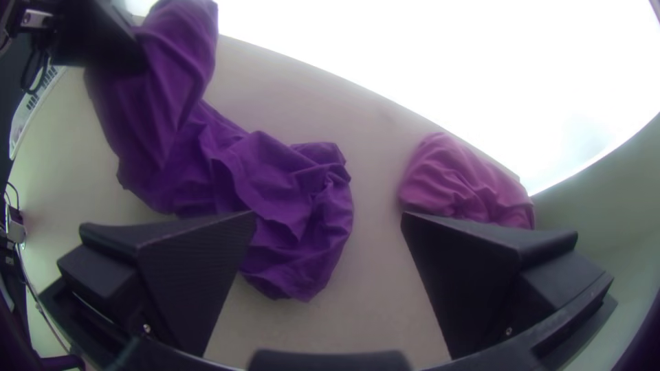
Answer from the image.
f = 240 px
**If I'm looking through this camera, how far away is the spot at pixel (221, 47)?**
0.386 m.

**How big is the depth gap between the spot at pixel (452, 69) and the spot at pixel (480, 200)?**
0.204 m.

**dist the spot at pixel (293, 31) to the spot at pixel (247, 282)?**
0.542 m.

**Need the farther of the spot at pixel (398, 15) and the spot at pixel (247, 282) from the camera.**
The spot at pixel (398, 15).

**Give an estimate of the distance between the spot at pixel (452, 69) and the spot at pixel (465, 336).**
0.570 m.

